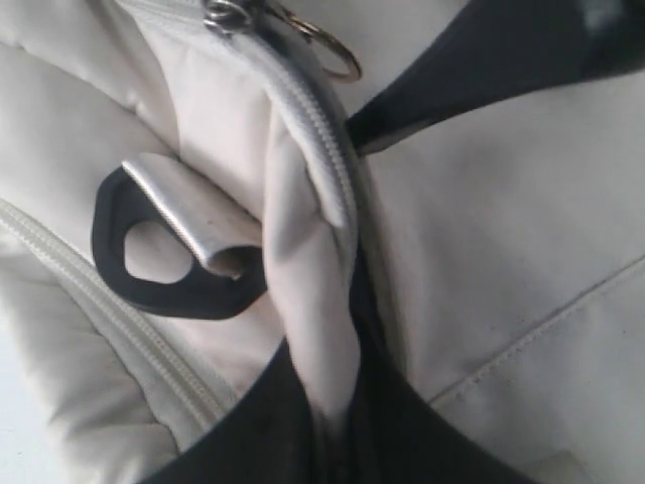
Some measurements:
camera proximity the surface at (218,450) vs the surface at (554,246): The surface at (218,450)
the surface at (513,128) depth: 195 mm
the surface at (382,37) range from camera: 206 mm
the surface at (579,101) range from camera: 196 mm
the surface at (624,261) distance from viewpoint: 197 mm
